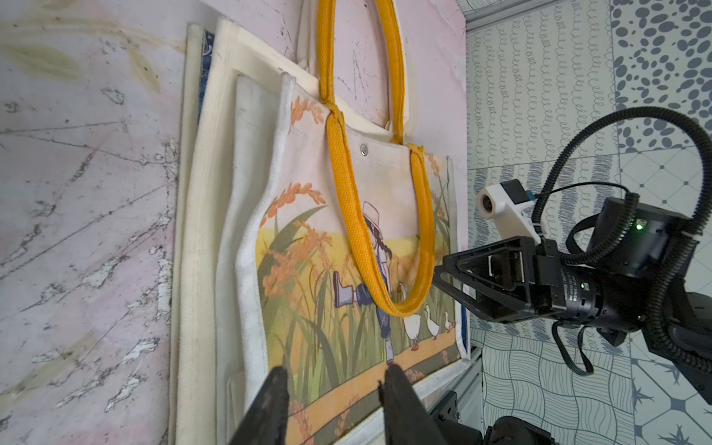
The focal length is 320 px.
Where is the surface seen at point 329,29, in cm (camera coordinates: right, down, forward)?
(-2.3, -15.2, 26.0)

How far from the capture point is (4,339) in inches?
5.11

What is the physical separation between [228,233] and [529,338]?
0.72 meters

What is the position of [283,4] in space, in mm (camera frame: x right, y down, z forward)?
(-62, -172, 258)

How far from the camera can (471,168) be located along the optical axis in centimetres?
79.8

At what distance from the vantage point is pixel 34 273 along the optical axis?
13.7 centimetres

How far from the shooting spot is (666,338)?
0.31m

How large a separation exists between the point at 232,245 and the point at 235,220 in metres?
0.01

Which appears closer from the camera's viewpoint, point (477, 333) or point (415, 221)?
point (415, 221)

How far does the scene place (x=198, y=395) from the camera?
190 mm

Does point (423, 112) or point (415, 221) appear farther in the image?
point (423, 112)

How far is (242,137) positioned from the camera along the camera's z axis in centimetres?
20.2

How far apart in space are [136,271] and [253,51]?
0.477 feet

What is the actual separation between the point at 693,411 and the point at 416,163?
0.63 meters

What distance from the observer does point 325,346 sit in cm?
24.2

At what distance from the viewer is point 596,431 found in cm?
65.7

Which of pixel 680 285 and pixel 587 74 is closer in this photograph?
pixel 680 285
